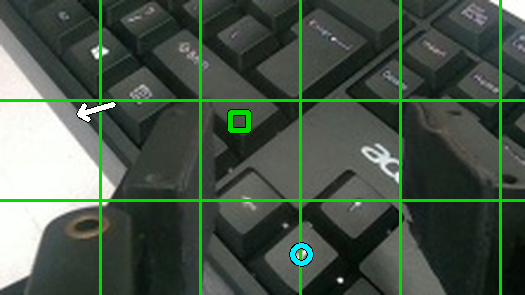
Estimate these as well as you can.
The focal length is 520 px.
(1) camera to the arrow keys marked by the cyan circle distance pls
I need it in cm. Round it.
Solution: 12 centimeters.
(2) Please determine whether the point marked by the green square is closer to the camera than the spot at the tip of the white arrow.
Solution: Yep.
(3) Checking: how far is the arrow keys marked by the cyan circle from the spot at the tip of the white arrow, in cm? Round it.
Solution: 9 centimeters.
